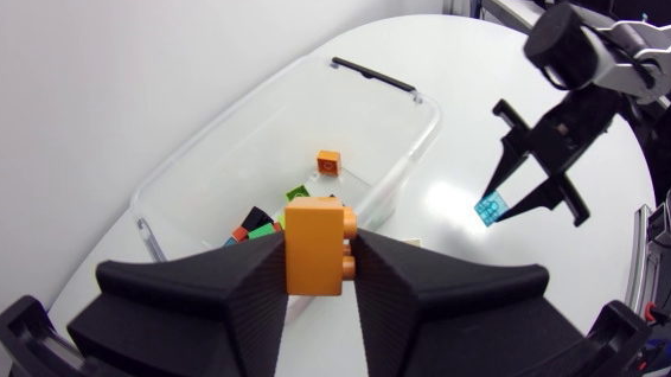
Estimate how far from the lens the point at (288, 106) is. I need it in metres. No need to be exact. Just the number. 0.31
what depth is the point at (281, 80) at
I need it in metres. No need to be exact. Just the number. 0.29
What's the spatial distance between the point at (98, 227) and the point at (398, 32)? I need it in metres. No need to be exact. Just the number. 0.89
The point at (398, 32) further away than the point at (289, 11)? yes
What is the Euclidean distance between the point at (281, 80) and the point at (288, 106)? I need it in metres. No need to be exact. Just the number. 0.04
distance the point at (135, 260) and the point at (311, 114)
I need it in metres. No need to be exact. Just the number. 0.40
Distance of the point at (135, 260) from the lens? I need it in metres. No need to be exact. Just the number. 0.37
